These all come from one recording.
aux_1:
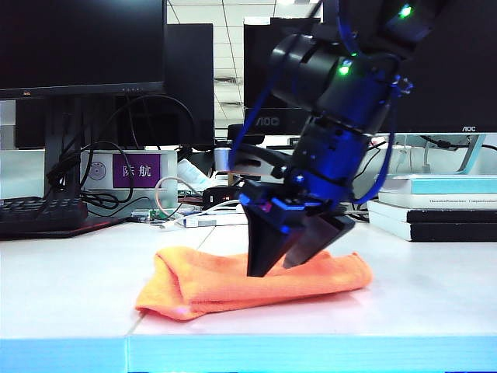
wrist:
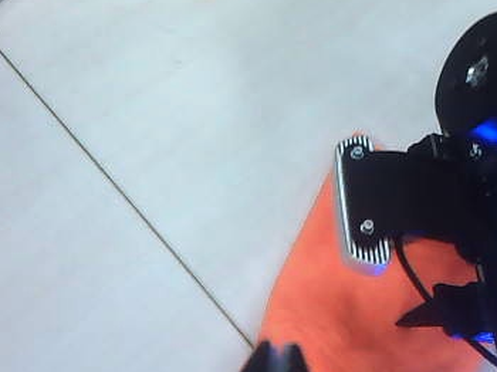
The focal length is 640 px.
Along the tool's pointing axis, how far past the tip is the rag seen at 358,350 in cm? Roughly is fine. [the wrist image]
22 centimeters
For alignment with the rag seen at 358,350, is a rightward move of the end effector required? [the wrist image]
yes
